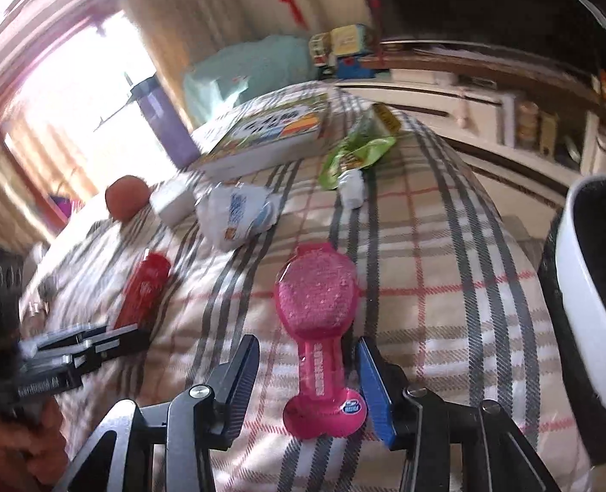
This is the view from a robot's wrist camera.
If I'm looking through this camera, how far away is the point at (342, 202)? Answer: about 19.2 cm
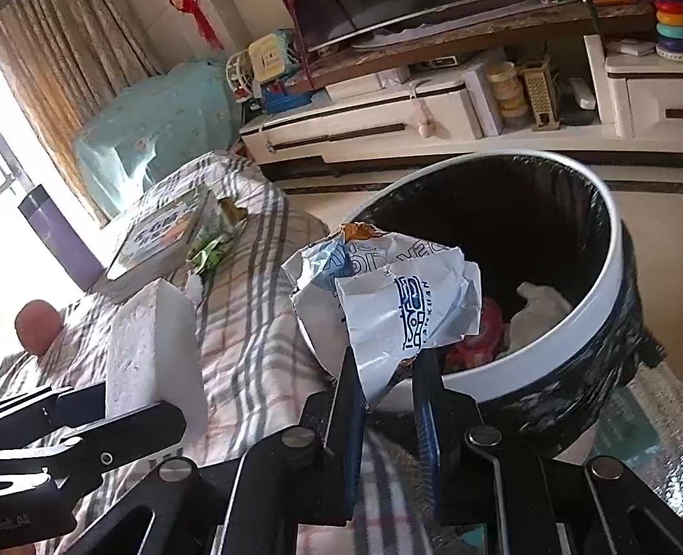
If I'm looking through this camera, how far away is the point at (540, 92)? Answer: about 94.9 cm
